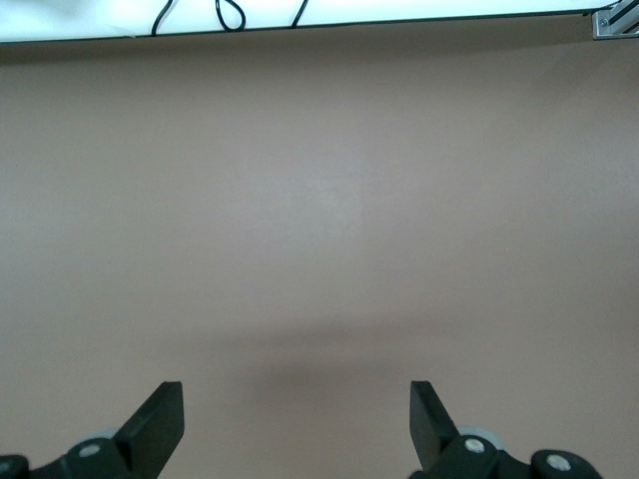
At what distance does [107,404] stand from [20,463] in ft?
1.957

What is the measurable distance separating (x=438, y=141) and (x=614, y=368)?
0.447 meters

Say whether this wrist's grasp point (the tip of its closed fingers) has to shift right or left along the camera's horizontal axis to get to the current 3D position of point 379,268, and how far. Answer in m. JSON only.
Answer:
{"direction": "right", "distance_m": 0.099}

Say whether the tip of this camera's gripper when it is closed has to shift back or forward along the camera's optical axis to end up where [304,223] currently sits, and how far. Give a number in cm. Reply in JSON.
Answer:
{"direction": "forward", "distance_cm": 43.7}

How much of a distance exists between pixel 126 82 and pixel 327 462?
0.671 meters

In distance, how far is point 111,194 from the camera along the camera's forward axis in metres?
0.599

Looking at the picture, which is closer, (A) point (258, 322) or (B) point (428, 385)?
(B) point (428, 385)

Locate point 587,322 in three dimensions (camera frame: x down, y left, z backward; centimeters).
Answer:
(12.3, -41.2, -59.6)

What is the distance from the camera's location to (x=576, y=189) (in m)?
0.599

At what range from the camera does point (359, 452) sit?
59.4 centimetres

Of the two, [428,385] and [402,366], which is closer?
[428,385]

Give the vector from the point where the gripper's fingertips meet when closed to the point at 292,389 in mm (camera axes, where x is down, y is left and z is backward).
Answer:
(164, 37, -434)

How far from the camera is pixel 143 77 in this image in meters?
0.601

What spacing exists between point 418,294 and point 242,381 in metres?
0.305

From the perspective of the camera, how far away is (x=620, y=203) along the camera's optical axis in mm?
599

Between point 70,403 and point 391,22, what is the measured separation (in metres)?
0.779

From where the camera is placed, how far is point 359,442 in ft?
1.953

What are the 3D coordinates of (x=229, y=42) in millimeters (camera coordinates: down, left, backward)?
(-315, 146, -601)

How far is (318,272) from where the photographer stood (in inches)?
23.69

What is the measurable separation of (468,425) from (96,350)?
1.935ft

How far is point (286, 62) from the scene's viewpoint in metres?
0.600

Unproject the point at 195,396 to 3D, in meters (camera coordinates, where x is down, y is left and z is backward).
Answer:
(0.238, 0.198, -0.599)

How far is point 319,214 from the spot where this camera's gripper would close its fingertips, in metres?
0.450

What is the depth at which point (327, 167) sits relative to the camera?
0.600 meters

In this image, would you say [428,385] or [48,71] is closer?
[428,385]
